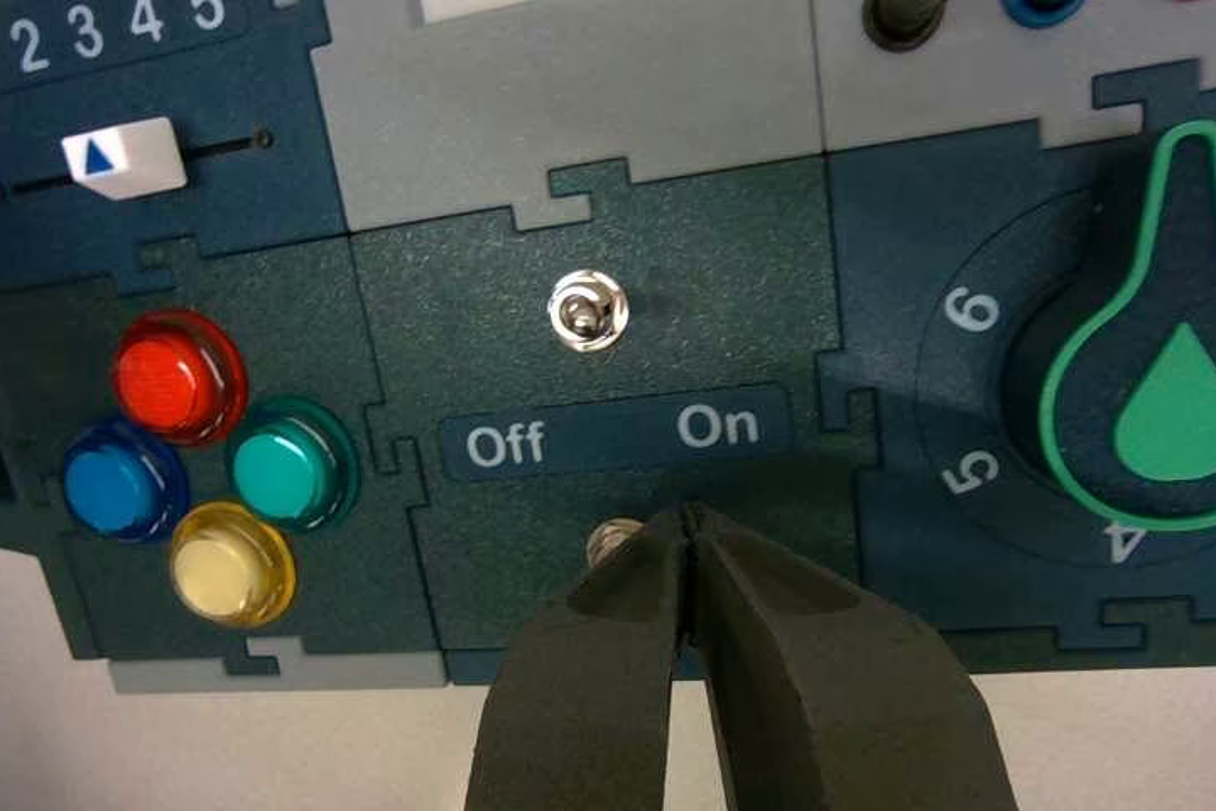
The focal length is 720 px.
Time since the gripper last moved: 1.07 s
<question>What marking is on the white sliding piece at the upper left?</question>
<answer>It has a small blue triangle on it.</answer>
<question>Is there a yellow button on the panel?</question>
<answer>Yes, there is.</answer>
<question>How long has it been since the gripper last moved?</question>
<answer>1.07 s</answer>
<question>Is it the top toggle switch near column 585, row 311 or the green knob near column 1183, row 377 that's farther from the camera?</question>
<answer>The top toggle switch</answer>
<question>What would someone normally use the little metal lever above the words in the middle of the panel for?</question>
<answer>It is a toggle switch, normally flipped to turn something on or off.</answer>
